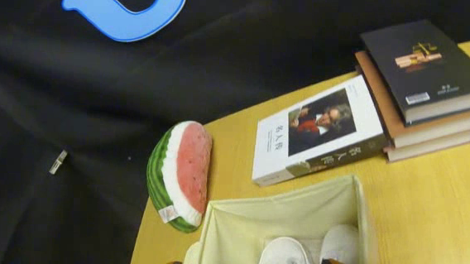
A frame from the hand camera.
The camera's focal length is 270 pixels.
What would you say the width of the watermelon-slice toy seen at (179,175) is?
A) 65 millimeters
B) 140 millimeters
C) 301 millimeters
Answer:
B)
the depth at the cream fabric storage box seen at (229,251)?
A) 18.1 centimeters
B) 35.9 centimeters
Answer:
B)
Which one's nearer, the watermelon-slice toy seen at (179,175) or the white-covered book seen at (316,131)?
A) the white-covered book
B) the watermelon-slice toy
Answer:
A)
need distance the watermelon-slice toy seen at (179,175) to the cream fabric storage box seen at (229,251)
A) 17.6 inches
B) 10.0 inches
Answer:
B)
